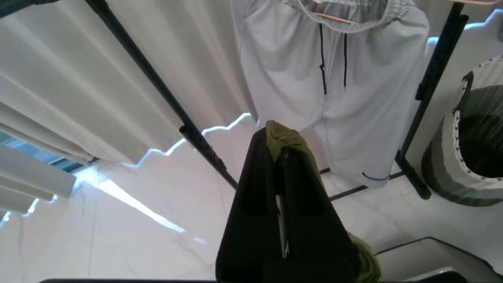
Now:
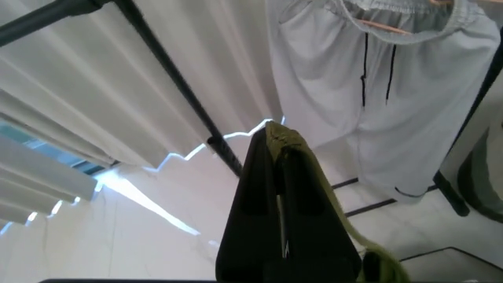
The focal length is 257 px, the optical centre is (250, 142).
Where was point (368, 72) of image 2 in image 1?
[326, 61]
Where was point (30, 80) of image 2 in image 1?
[0, 75]
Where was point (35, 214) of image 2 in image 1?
[10, 213]
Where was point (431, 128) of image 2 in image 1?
[385, 112]
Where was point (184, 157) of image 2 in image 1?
[164, 152]
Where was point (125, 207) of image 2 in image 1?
[105, 204]
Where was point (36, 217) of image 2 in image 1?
[11, 216]
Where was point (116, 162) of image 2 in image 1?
[95, 159]
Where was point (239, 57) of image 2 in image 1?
[215, 52]
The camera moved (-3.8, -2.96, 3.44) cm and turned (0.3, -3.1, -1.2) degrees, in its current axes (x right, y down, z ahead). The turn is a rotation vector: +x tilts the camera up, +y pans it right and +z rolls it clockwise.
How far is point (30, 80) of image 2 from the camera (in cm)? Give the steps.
Match in image 1: (0, 75)
Lens distortion: small
With the camera's turn undone = (0, 75) rotated by (-0.3, 3.1, 1.2) degrees = (27, 75)
Disparity in y = 75 - 80 = -5 px, too small to triangulate
Estimated depth: about 102.2 cm
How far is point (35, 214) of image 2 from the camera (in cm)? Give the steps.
Match in image 1: (10, 213)
Lens distortion: small
With the camera's turn undone = (10, 213) rotated by (-0.3, 3.1, 1.2) degrees = (33, 206)
Disparity in y = 206 - 214 = -8 px, too small to triangulate
Estimated depth: about 170.0 cm
